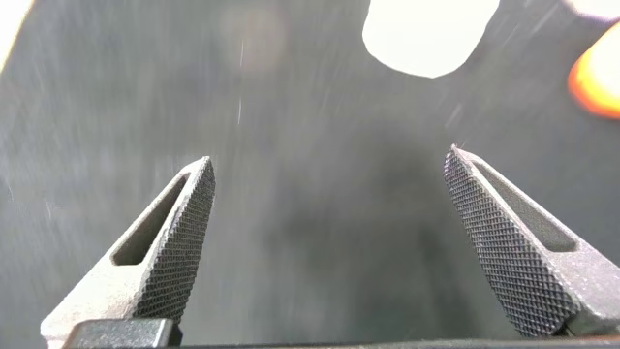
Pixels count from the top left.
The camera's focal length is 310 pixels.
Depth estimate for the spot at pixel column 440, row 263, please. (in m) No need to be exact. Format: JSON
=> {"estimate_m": 0.21}
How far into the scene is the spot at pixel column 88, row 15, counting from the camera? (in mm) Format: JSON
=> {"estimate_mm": 319}
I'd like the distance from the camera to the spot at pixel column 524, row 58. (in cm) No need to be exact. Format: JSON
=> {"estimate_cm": 29}
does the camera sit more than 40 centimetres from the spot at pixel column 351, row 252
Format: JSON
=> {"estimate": false}
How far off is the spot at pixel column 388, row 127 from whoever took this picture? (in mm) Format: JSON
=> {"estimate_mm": 254}
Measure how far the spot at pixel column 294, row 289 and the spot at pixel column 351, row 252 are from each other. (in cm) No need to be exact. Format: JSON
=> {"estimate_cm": 4}
